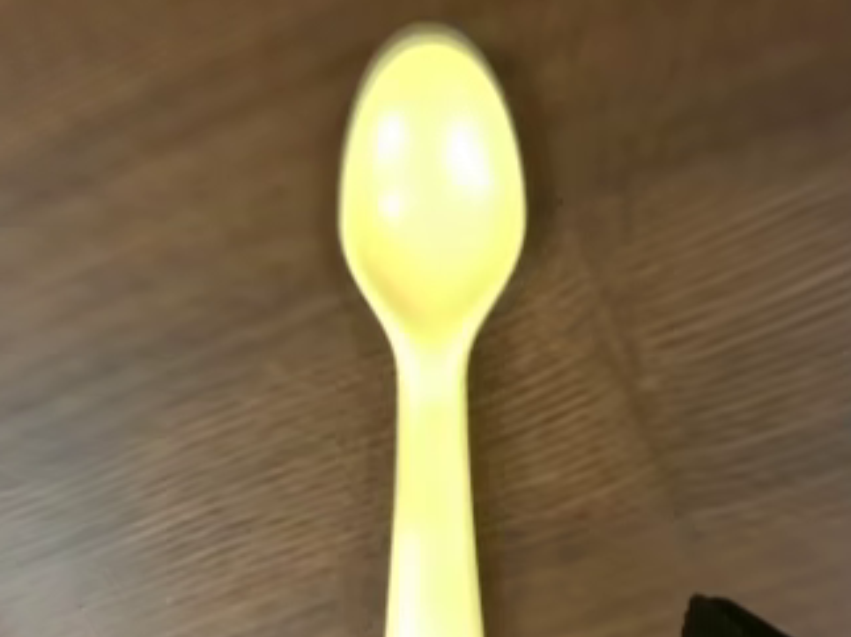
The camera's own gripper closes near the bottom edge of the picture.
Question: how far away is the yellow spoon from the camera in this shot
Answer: 6.1in

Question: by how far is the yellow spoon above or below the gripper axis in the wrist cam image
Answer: up by 1.2in

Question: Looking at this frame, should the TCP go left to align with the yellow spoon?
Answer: no

